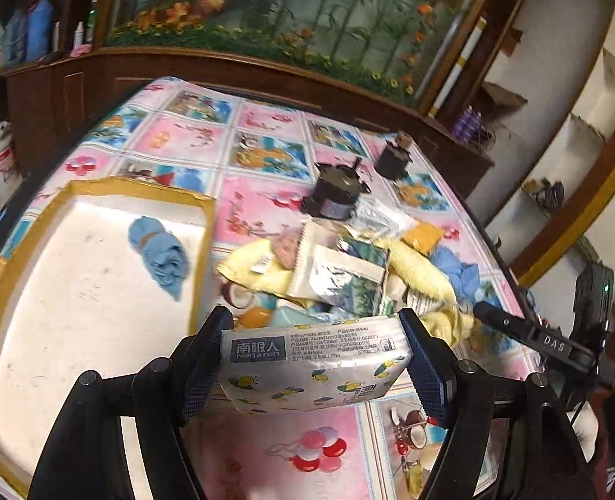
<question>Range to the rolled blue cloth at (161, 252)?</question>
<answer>7.8 inches</answer>
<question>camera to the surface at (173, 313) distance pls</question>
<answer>8.0 inches</answer>
